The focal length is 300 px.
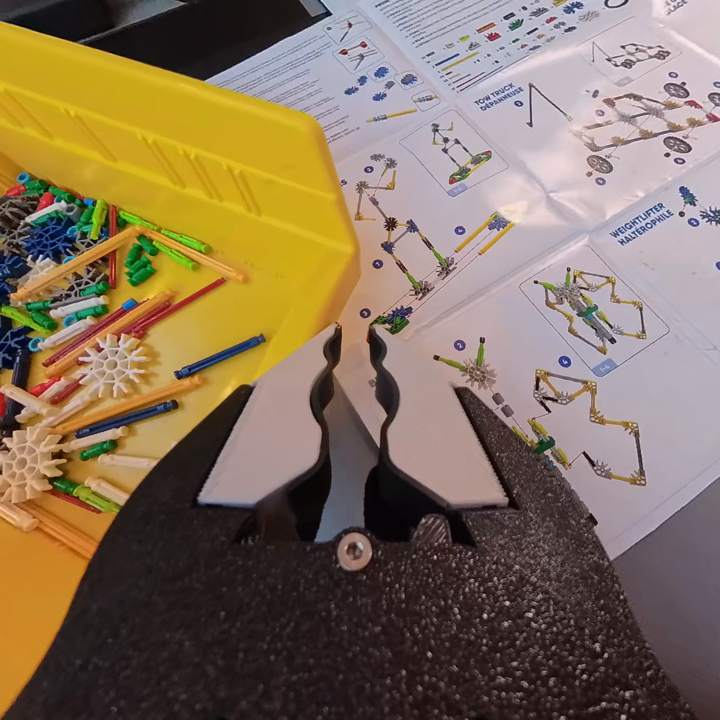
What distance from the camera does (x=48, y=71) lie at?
0.430 ft

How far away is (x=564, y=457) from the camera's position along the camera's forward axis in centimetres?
16.1

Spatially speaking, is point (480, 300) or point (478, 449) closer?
point (478, 449)

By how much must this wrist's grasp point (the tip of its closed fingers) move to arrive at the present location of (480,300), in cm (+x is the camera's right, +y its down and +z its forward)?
(7.5, -2.3, 3.6)

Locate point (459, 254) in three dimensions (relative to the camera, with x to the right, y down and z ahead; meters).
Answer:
(0.066, -0.069, 0.199)

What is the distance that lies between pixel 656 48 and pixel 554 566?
39.5 centimetres

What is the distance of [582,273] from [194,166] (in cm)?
22.6

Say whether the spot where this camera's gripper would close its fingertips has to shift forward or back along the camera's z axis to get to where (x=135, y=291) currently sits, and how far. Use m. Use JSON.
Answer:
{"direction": "forward", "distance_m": 0.046}

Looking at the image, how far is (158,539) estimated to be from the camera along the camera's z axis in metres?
0.06

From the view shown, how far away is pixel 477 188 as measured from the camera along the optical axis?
212 millimetres

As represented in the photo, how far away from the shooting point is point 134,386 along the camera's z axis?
0.18m

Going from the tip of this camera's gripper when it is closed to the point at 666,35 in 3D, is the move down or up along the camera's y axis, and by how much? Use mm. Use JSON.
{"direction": "up", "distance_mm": 247}

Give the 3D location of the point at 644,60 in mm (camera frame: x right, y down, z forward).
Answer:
(223, -235, 237)

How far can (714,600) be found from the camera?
140 mm

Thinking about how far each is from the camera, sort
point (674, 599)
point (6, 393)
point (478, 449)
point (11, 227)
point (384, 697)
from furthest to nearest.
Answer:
point (11, 227)
point (6, 393)
point (674, 599)
point (478, 449)
point (384, 697)

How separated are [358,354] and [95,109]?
17.0 cm

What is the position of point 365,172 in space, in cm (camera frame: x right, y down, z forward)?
(0.4, -13.7, 22.1)

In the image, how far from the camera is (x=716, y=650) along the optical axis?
0.442 feet

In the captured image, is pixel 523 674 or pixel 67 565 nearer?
pixel 523 674

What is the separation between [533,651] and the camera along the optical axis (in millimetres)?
42

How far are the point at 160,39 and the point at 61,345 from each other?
297mm

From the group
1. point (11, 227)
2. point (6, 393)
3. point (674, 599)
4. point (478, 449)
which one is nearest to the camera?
point (478, 449)

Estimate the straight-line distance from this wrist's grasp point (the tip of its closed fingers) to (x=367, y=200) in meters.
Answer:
0.12

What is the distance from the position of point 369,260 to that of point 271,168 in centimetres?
8.9

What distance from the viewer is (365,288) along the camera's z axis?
0.20 m

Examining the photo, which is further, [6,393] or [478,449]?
[6,393]

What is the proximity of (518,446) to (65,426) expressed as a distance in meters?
0.23
